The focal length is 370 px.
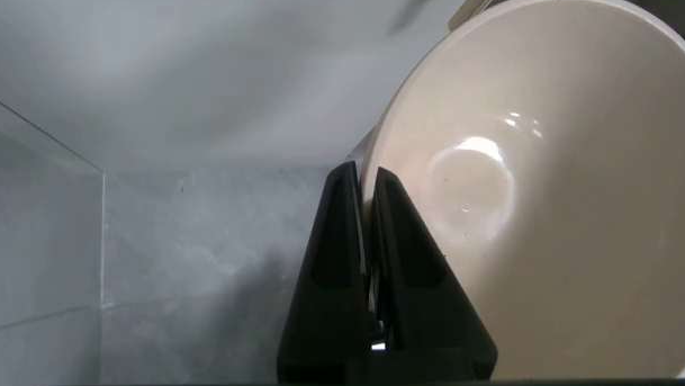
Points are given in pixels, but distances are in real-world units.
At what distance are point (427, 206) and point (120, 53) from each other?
259 millimetres

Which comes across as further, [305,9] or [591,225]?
[305,9]

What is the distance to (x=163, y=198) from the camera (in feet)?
2.297

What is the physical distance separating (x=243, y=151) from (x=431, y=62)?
469 mm

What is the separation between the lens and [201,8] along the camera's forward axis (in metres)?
0.235

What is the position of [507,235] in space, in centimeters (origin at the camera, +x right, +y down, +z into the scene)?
(8.0, 2.1, 17.8)

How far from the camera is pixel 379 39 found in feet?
0.992

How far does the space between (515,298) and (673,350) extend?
54 millimetres

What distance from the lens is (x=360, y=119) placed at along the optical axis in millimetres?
482

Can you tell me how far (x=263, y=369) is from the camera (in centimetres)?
69.0

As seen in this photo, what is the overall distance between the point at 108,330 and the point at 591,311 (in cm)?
73.7

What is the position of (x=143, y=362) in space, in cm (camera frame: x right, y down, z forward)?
(-35.8, 30.6, 64.3)

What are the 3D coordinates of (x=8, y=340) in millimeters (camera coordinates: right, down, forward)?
(-362, 159, 384)

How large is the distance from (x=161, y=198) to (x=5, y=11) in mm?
517

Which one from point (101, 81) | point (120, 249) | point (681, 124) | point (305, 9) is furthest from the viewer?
point (120, 249)

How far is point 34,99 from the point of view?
326 millimetres

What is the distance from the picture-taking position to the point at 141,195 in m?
0.690

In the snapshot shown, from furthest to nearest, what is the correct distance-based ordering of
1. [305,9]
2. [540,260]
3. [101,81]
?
1. [101,81]
2. [305,9]
3. [540,260]

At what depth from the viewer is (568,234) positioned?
0.563 feet

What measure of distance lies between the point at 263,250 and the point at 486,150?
0.618 meters

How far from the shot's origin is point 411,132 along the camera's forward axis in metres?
0.145

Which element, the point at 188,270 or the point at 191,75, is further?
the point at 188,270

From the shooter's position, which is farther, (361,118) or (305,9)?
(361,118)
